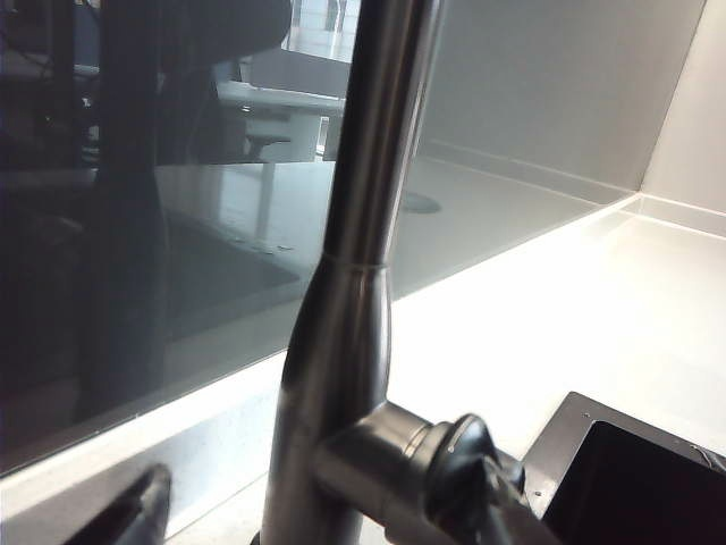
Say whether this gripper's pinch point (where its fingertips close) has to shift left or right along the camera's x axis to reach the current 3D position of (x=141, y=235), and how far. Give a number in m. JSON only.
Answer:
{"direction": "left", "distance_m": 0.078}

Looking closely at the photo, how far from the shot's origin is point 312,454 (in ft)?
0.606

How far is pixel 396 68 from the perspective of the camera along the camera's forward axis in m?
0.154

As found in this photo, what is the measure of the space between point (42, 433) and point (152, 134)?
11.5cm

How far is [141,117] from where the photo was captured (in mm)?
179

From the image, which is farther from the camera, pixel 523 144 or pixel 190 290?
pixel 523 144

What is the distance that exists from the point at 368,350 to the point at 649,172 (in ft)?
4.259

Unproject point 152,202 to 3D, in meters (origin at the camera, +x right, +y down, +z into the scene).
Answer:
(-0.082, -0.027, 0.193)

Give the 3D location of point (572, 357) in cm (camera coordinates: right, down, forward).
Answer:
(17.6, 7.3, 45.6)

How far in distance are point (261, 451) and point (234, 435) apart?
2.6 cm

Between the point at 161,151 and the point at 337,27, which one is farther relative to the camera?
the point at 337,27

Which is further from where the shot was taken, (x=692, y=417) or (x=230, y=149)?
(x=692, y=417)

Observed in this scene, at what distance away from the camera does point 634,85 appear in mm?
837

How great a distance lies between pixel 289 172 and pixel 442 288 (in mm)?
208

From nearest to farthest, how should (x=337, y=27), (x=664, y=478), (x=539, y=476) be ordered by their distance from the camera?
1. (x=337, y=27)
2. (x=539, y=476)
3. (x=664, y=478)

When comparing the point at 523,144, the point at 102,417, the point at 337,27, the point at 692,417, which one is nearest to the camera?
the point at 102,417

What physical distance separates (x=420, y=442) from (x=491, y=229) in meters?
0.371

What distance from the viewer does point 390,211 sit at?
170 millimetres

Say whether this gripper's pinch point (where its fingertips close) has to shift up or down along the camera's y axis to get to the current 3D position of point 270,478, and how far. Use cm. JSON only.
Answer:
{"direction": "down", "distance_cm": 4.4}

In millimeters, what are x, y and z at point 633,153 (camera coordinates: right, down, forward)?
(513, -236, 1018)

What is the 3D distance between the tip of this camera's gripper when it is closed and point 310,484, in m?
0.103

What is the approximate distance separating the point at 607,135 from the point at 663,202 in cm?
54.9

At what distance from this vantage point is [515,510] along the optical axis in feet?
0.268

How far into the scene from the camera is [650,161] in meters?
1.250

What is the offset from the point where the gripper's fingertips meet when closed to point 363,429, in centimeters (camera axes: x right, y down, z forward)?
(0.6, 1.6, 8.4)

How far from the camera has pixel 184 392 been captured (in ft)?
0.781

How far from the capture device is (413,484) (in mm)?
164
